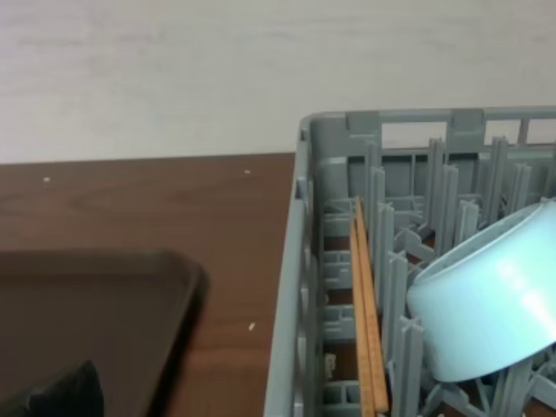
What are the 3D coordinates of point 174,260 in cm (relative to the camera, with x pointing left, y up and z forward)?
(8.3, -4.3, 42.6)

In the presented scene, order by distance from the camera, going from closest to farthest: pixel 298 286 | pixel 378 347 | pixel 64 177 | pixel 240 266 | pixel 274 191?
pixel 298 286
pixel 378 347
pixel 240 266
pixel 274 191
pixel 64 177

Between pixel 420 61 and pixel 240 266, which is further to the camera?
pixel 420 61

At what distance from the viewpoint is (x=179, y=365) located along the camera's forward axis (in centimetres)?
33.5

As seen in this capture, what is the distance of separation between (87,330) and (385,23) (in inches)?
16.63

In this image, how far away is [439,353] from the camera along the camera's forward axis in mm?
232

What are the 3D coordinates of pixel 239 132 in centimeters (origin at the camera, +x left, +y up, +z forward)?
(4.4, 9.2, 61.7)

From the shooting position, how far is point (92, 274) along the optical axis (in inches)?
16.97

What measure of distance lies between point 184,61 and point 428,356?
1.484 feet

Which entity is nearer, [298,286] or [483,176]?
[298,286]

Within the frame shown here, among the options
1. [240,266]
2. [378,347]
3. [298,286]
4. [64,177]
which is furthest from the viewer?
[64,177]

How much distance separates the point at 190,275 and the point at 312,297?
148mm

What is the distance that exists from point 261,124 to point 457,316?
1.412 ft

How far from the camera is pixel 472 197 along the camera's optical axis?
0.440 m

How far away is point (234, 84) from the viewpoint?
1.939ft

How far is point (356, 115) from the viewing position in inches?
17.23

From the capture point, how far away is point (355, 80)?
1.889 feet

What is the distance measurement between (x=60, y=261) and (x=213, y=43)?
283 millimetres

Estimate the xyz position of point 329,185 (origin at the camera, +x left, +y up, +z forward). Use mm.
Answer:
(-49, 21, 461)

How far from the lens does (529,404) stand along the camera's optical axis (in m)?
0.263

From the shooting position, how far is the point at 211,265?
432 mm

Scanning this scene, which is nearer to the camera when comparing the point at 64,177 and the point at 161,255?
the point at 161,255

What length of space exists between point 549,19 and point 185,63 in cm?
41.5
